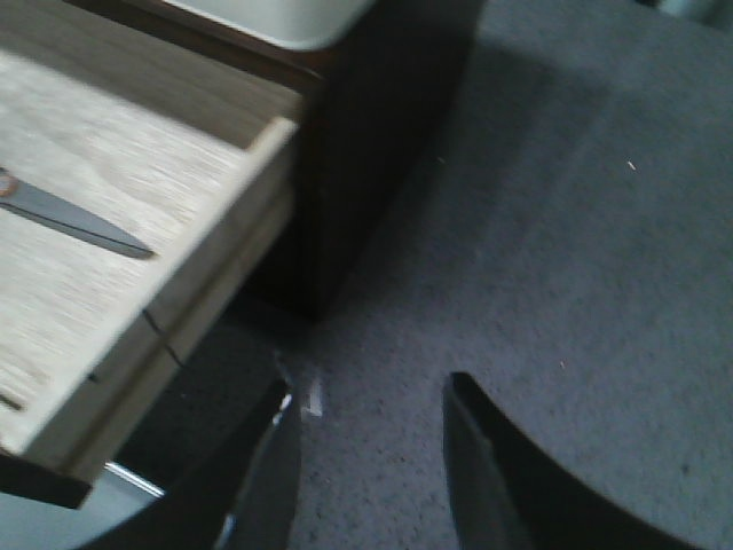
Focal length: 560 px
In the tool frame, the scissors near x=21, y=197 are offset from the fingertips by 16 centimetres left, 1 centimetre up and 16 centimetres forward.
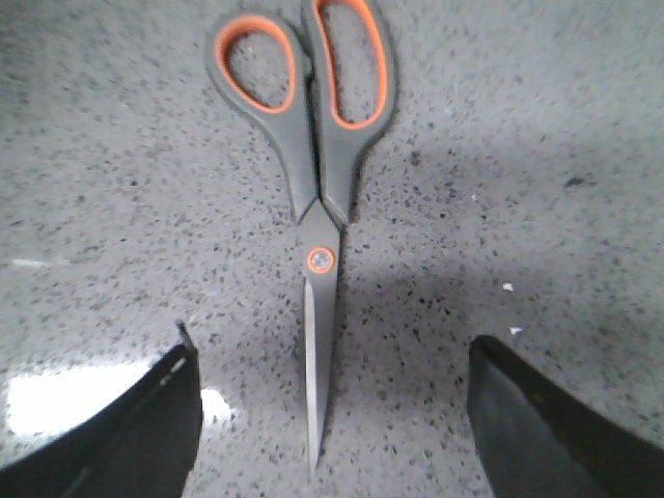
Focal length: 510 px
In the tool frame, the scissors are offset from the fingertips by 0 centimetres left, 2 centimetres up and 10 centimetres forward.
